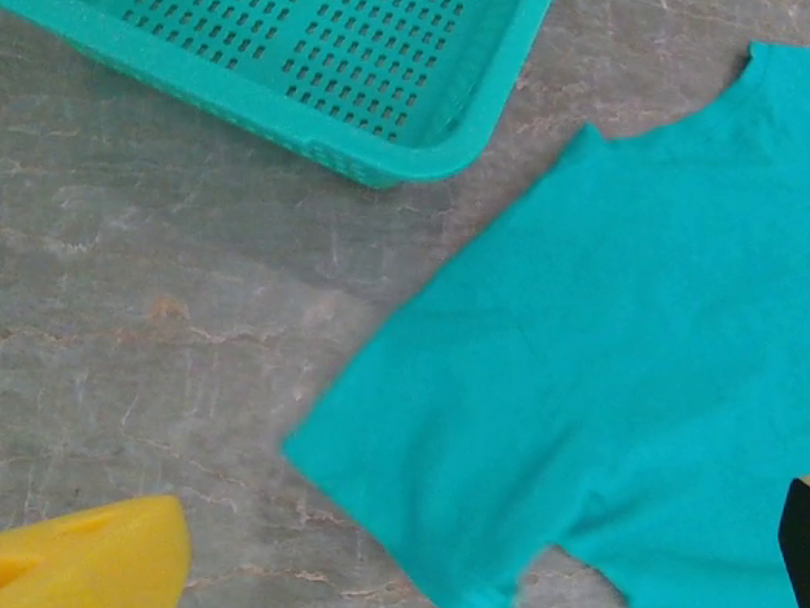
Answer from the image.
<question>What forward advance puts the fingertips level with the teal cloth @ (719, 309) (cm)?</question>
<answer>25.4</answer>
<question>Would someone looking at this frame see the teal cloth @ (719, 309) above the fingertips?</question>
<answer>yes</answer>
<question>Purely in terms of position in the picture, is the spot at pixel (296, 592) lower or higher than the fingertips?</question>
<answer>lower</answer>
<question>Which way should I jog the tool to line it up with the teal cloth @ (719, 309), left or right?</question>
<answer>right</answer>
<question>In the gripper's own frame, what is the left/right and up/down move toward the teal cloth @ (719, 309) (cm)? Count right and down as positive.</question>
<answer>(14.3, 9.8)</answer>
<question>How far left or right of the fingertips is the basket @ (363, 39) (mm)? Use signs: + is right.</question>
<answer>-73</answer>
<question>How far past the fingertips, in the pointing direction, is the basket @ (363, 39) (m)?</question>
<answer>0.326</answer>
